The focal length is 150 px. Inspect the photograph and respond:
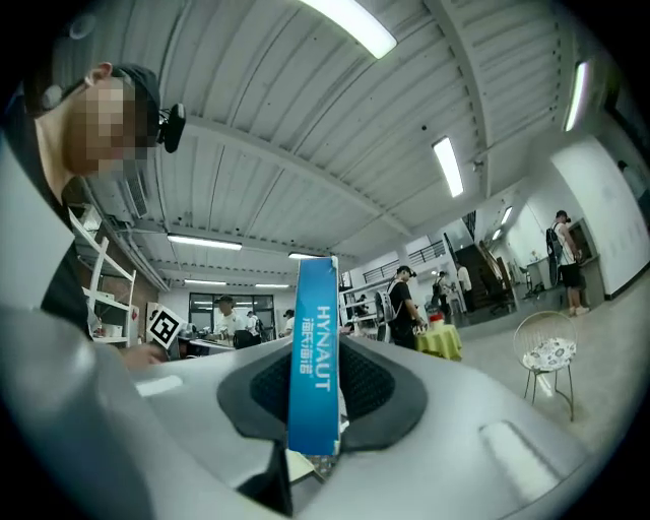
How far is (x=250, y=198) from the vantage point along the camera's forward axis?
1.96 meters

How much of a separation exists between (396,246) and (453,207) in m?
1.69

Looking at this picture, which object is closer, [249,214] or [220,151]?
[220,151]

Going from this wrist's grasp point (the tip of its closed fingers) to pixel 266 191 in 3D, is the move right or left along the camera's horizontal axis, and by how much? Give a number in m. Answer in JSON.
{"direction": "left", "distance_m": 0.785}

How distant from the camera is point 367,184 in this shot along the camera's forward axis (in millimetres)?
2088

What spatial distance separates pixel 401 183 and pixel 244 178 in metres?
2.26

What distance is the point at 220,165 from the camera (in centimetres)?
136.7

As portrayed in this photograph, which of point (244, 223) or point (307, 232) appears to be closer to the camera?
point (244, 223)

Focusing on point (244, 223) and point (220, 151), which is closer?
point (220, 151)

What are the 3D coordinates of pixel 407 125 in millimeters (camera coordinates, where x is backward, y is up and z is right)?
(-1250, 1483, 917)

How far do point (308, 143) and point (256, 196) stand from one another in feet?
3.35

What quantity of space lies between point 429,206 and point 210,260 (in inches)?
205.53

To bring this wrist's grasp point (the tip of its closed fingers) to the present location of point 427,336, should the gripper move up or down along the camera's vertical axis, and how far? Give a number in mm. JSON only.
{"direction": "down", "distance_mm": 899}

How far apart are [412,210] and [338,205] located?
165.1cm

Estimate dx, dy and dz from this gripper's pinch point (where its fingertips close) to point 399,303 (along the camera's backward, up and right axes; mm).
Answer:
(-1607, -485, 912)

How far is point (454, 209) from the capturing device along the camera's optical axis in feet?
8.99

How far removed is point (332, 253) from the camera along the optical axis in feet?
13.79

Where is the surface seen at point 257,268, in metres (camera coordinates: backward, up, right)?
(-4.358, -0.291, -2.027)

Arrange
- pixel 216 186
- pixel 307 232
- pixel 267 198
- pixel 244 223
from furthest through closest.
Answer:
pixel 307 232, pixel 244 223, pixel 267 198, pixel 216 186

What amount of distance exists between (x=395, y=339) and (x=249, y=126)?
2787 mm

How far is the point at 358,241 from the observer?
12.475 feet

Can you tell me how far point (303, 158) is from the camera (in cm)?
156.9

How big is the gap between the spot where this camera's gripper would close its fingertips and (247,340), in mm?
1590

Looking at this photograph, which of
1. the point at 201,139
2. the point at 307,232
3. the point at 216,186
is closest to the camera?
the point at 201,139

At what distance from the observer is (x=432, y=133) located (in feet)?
4.30

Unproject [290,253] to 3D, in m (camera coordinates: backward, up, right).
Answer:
(-3.064, 0.112, -0.695)

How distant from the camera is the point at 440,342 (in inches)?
56.22
